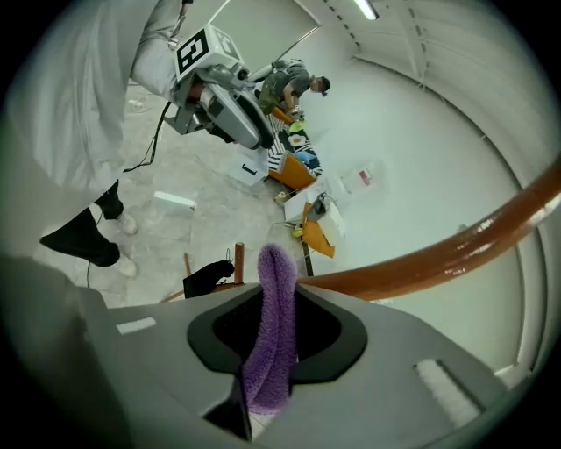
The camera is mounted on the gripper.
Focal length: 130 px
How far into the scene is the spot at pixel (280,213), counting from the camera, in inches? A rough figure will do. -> The spot at pixel (280,213) sits about 68 in away.
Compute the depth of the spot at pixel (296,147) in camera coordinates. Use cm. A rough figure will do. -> Looks like 206 cm.
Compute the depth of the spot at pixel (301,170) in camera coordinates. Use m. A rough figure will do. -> Maybe 1.65 m.
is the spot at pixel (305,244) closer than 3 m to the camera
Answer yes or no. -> Yes
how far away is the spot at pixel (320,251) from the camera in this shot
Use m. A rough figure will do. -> It's roughly 1.16 m from the lens.
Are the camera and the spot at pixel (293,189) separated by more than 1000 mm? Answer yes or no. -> Yes
